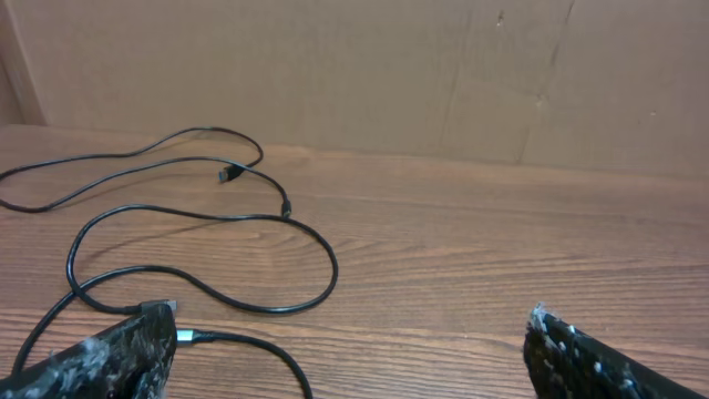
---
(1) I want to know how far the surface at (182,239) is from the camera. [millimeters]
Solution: Its depth is about 377 mm.
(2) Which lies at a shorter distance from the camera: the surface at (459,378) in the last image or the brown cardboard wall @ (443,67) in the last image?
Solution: The surface at (459,378) in the last image, it seems.
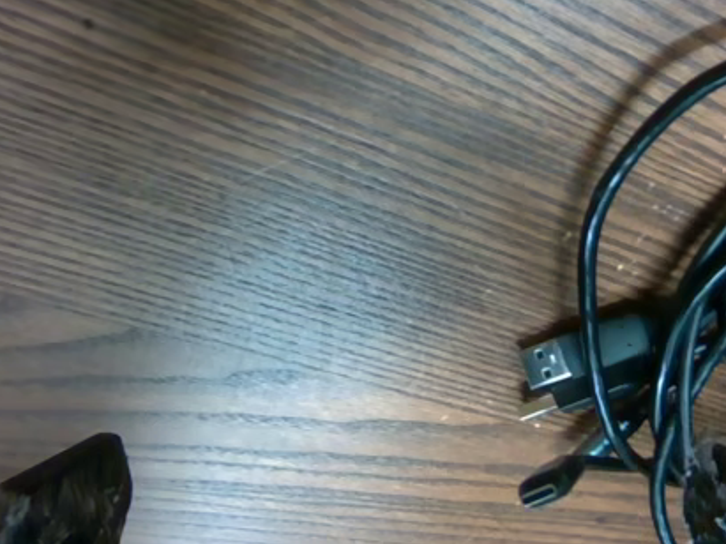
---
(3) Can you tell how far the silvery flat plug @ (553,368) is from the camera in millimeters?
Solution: It's roughly 167 mm from the lens.
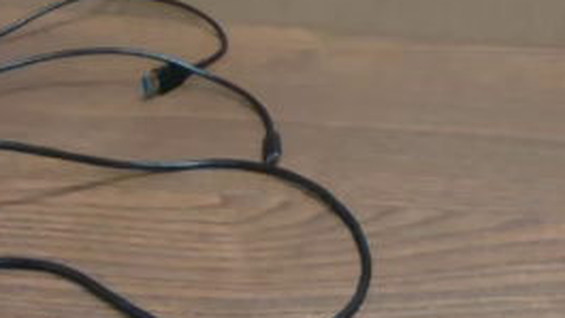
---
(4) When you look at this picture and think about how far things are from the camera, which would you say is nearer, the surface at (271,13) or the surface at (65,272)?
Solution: The closer one is the surface at (65,272).
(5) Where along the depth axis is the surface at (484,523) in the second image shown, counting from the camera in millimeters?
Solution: 217 mm, roughly.
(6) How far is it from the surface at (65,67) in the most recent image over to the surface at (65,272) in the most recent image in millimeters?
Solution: Looks like 235 mm.
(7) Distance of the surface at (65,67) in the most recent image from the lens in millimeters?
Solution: Estimated at 551 mm.
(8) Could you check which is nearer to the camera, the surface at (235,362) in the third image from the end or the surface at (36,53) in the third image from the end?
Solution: I'd say the surface at (235,362) in the third image from the end.
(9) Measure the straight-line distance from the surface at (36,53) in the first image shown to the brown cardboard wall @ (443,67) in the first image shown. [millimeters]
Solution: My estimate is 627 mm.
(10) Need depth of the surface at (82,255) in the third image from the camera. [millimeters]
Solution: It's roughly 372 mm from the lens.
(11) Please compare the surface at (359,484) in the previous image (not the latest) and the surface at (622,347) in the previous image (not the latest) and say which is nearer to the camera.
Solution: The surface at (622,347) in the previous image (not the latest) is nearer the lens.
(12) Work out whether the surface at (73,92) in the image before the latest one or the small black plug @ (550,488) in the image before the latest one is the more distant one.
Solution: The small black plug @ (550,488) in the image before the latest one is deeper.
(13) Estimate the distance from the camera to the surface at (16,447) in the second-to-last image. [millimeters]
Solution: The depth is 192 mm.
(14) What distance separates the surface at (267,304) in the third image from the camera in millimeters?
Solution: Depth: 338 mm.
